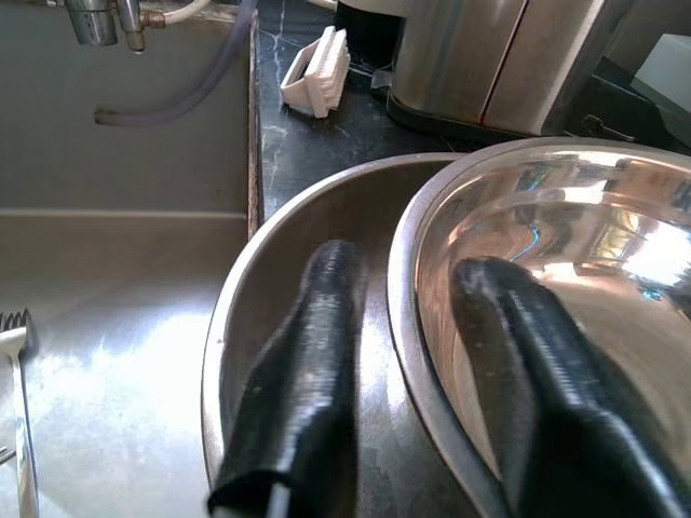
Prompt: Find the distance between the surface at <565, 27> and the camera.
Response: 9.0 inches

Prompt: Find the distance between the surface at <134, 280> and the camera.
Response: 17.3 inches

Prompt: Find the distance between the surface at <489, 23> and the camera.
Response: 8.9 inches

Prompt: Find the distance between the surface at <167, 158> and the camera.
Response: 17.9 inches

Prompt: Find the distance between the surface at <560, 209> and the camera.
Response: 5.8 inches

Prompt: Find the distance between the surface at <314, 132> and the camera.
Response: 9.5 inches

